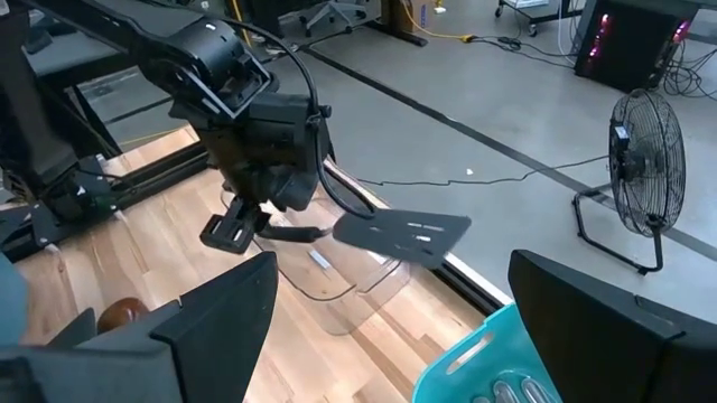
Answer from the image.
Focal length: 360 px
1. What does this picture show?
It shows a robot arm gripping a dark slotted spatula above a wooden table in a workshop-like room.
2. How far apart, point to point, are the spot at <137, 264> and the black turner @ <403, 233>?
43.2 centimetres
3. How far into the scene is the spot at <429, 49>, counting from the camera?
317.2 centimetres
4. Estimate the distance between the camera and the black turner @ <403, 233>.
41.6 centimetres
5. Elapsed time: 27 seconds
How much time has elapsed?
27 seconds have elapsed.
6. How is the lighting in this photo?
Bright and fairly even
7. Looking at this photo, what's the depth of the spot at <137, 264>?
56.4 centimetres
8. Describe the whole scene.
A black robot arm holds a dark slotted spatula over a light wooden tabletop with a clear, see-through item on it. Dark gripper fingers show at the bottom of the view, with a teal basket between them. Behind the table is a grey floor with a black fan, cables and other equipment.
